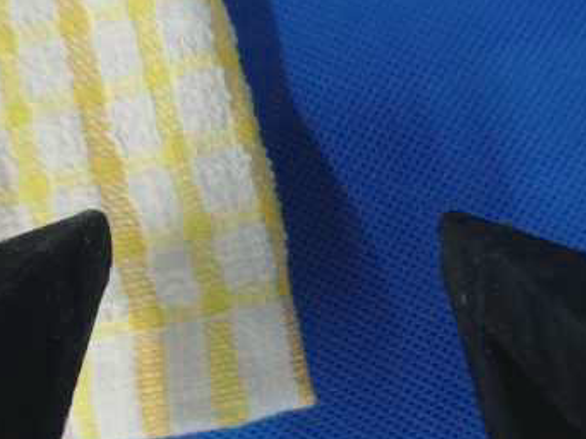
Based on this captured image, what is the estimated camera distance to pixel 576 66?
0.632ft

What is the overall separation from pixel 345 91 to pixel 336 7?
0.050ft

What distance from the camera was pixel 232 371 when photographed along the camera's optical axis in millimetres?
179

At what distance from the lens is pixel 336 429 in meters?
0.192

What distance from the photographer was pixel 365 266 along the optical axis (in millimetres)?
194

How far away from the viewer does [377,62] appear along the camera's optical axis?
19.6 cm

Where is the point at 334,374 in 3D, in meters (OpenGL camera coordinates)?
(0.007, -0.027, -0.193)

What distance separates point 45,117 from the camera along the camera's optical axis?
0.186 metres

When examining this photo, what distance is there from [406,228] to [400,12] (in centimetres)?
3.8

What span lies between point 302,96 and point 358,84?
0.010 m

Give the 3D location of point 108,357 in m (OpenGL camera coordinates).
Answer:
(-0.030, -0.022, -0.179)

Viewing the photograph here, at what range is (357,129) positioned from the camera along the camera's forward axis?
195 mm

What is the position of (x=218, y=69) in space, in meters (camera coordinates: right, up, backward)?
(-0.012, 0.025, -0.183)

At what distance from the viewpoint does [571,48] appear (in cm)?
19.3

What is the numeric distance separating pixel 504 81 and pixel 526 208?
0.074ft

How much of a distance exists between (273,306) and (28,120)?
52 millimetres

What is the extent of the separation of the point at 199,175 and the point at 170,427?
41 millimetres

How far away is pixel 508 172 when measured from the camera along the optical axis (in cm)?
19.2
